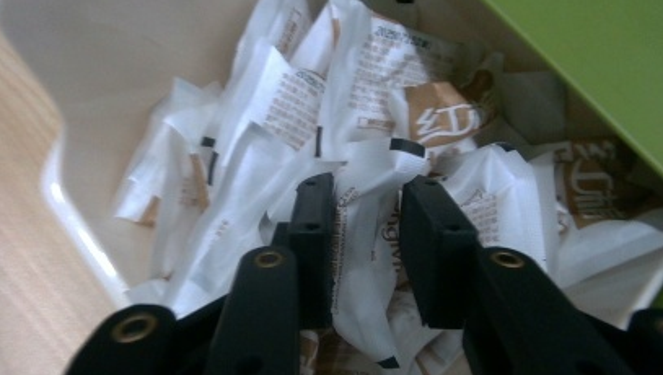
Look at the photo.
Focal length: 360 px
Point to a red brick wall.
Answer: not in the image
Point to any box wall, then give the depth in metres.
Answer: <109, 67>, 0.100 m
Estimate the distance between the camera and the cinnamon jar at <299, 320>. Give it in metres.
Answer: not in this picture
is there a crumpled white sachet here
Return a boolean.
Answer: true
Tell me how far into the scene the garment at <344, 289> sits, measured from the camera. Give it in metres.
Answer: no garment in view
